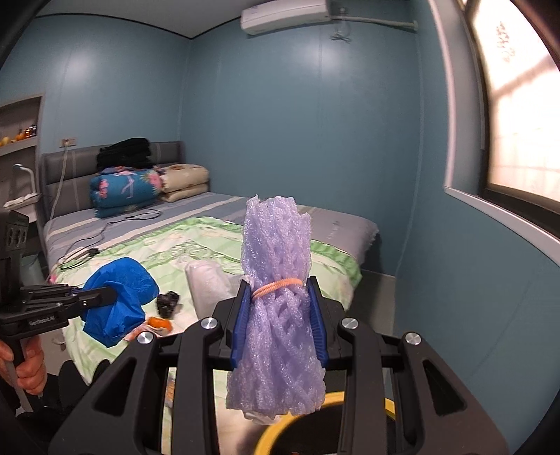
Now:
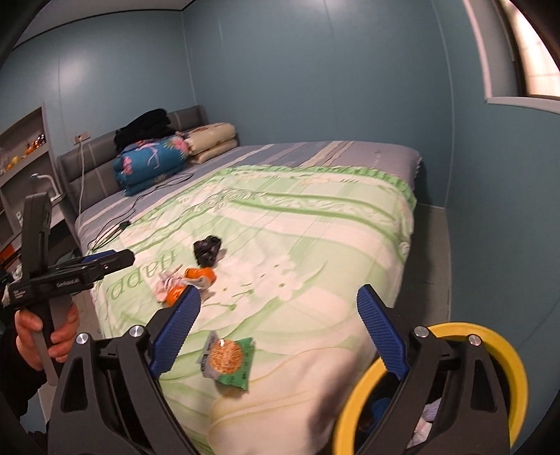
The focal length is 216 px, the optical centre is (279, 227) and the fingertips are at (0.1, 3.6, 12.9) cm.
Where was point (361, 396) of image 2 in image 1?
[268, 439]
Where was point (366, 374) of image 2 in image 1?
[273, 426]
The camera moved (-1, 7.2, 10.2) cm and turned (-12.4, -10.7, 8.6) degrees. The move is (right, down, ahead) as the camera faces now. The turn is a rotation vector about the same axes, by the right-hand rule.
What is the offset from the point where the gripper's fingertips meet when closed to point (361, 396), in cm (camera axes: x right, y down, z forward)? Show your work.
Match in image 1: (268, 439)
Lens distortion: too large to triangulate
Depth ≈ 16.6 cm
Right of the camera ≈ 8.8 cm
Down from the camera ≈ 18.3 cm
From the fingertips = (right, down, depth) − fingertips = (8.8, 18.3, 16.6) − (0.1, 3.6, 12.9) = (8.7, 14.7, 3.7) cm
Is that point where the fingertips would close? no
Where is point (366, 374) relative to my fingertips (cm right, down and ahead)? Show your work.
Match in image 1: (273, 426)
Lens distortion: too large to triangulate
Depth ≈ 18.6 cm
Right of the camera ≈ 9.8 cm
Down from the camera ≈ 16.5 cm
From the fingertips = (right, down, depth) − fingertips = (9.8, 16.5, 18.6) − (0.1, 3.6, 12.9) = (9.7, 12.9, 5.7) cm
Is that point where the fingertips would close? no
